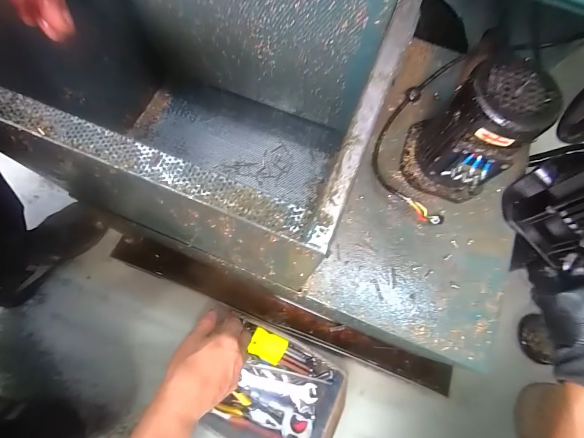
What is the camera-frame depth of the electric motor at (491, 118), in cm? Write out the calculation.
Edges: (414, 189), (543, 70)
Physical span parallel to the image plane ~ 22.7 cm
Span in the image = sqrt((543 - 414)**2 + (189 - 70)**2) = 176 px
Focal length ~ 300 px
Distance from the camera = focal length * physical span / span in the image = 300 * 22.7 / 176 = 38.7 cm
